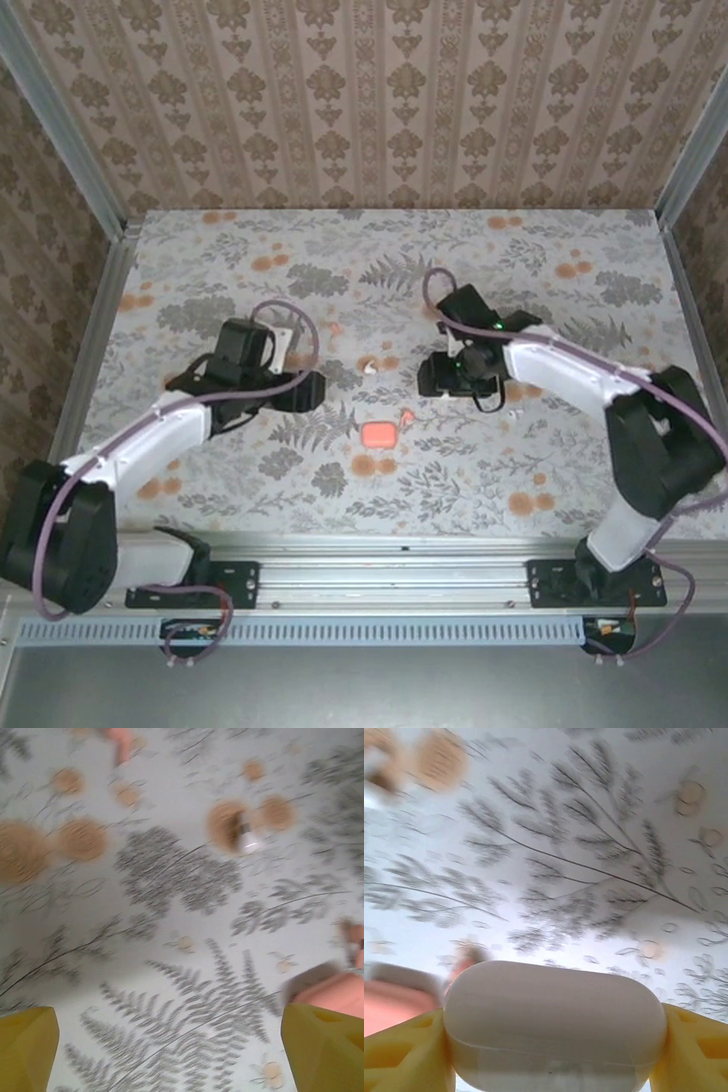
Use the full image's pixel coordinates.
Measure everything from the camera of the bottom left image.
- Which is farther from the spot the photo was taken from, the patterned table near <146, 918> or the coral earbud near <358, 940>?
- My answer is the coral earbud.
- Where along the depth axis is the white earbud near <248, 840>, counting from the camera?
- Approximately 20.4 cm.
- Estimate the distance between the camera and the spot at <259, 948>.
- I'd estimate 20.5 cm.
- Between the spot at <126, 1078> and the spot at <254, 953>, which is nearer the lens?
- The spot at <126, 1078>, by the look of it.
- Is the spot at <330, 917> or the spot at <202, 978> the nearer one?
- The closer one is the spot at <202, 978>.
